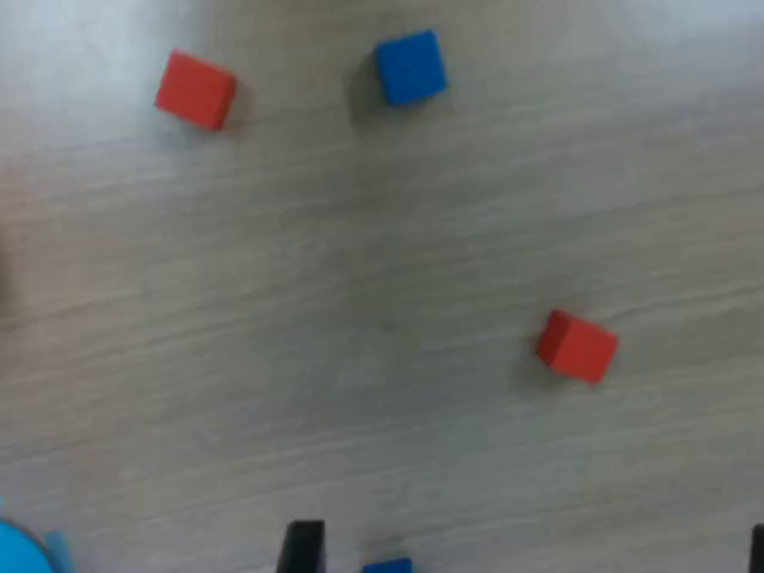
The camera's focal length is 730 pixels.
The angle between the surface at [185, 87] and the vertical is 89°.
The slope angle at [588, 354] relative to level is 1°.
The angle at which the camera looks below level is 79°.
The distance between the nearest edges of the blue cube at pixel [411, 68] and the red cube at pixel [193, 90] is 60 millimeters.
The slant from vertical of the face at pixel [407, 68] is 86°.
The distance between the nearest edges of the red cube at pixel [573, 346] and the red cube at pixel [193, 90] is 176 millimeters.
